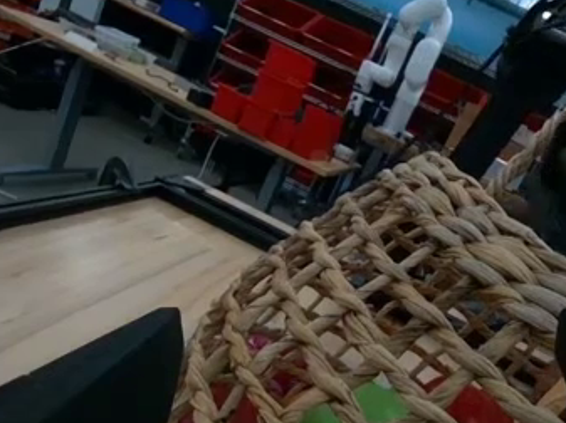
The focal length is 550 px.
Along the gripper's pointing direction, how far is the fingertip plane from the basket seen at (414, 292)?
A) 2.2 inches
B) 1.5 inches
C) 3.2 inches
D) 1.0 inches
A)
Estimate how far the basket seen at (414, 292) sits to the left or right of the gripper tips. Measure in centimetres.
Right 1.5 centimetres
